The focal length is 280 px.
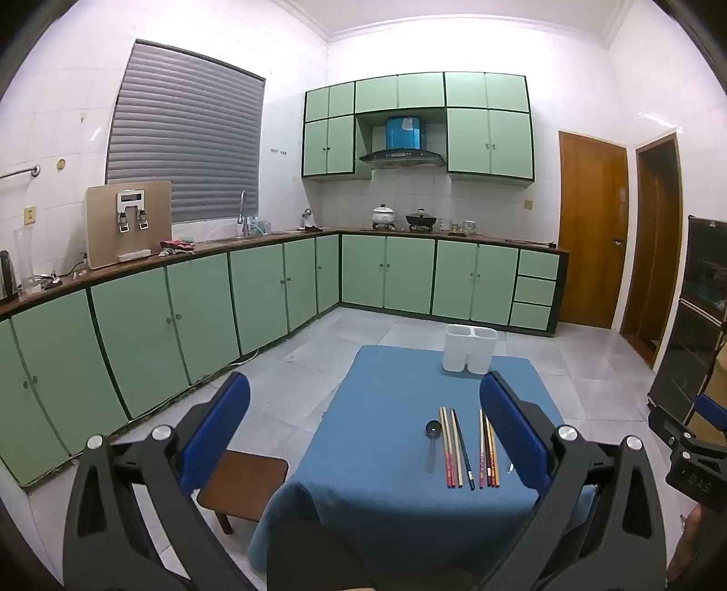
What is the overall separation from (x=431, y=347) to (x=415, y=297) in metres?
0.66

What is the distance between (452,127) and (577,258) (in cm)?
182.6

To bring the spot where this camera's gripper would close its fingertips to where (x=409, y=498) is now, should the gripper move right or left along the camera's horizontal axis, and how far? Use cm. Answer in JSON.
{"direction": "right", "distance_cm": 7.4}

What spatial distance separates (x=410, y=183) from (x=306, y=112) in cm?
144.7

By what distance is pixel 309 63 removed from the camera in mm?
2418

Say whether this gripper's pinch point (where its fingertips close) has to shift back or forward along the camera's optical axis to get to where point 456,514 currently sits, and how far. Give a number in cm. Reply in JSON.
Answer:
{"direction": "forward", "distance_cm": 21.3}

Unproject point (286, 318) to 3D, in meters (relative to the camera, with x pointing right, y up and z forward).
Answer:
(-0.604, -0.155, 2.079)

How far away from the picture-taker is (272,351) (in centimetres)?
192.6

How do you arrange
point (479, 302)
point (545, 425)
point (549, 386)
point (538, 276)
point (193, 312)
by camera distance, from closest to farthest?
point (545, 425), point (193, 312), point (549, 386), point (538, 276), point (479, 302)

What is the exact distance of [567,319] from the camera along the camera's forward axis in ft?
8.08

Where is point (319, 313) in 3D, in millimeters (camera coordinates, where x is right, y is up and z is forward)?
(-441, -150, 2648)

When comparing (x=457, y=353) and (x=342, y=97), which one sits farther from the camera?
(x=342, y=97)

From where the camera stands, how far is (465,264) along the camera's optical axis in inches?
90.26

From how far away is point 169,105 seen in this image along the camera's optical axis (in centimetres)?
122.0

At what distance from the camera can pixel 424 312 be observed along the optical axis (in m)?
2.57

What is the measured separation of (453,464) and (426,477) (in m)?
0.06

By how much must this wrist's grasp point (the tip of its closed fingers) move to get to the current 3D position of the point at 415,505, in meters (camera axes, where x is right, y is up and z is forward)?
(0.084, -0.310, 0.234)

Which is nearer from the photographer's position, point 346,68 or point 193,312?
point 193,312

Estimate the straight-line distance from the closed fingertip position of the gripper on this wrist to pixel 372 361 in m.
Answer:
0.72

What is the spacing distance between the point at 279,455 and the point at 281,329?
1.15 meters

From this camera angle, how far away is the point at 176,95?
1229 millimetres

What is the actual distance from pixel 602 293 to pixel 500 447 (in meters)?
2.92

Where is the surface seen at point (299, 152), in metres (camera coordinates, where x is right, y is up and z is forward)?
(-0.717, 1.583, 2.695)

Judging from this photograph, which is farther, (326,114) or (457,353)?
(326,114)

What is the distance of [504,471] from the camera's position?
409 millimetres

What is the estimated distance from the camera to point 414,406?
62.9cm

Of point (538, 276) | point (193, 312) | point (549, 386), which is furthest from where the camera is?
point (538, 276)
